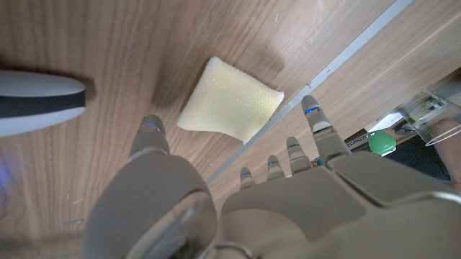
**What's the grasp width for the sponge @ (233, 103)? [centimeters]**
around 6.6 cm

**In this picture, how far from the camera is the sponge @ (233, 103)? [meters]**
around 0.161 m

